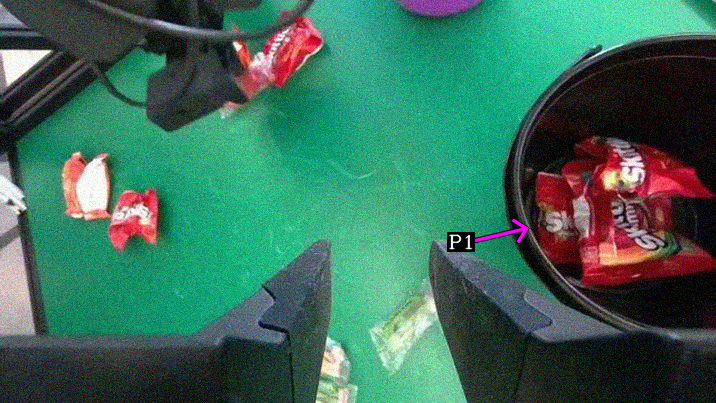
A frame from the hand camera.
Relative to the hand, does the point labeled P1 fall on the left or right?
Right

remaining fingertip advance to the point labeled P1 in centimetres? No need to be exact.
7 cm

